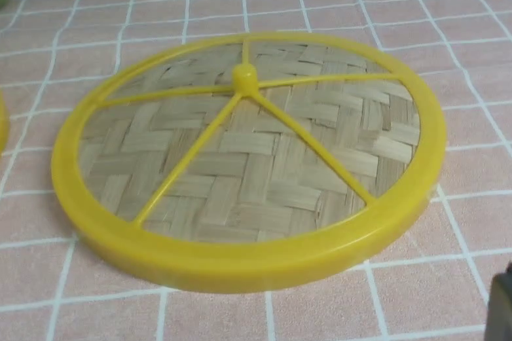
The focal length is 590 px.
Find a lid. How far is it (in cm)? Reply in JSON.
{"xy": [247, 158], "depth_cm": 31.9}
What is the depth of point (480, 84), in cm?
40.0
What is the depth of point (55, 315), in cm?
28.4
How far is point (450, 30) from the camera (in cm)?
45.5
